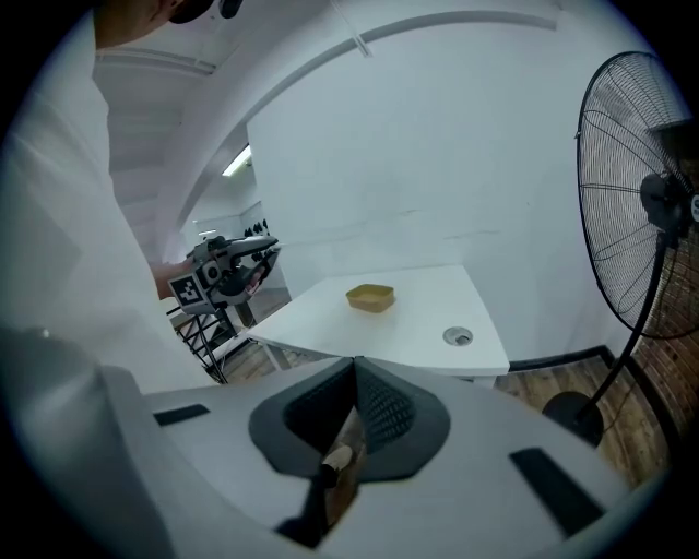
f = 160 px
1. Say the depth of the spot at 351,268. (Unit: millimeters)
944mm
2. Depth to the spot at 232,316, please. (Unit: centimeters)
234.5cm
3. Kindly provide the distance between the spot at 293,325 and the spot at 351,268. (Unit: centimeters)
49.8cm
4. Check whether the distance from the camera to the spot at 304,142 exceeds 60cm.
yes
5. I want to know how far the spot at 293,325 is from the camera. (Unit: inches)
21.6in
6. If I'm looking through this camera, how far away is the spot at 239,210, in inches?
138.6in
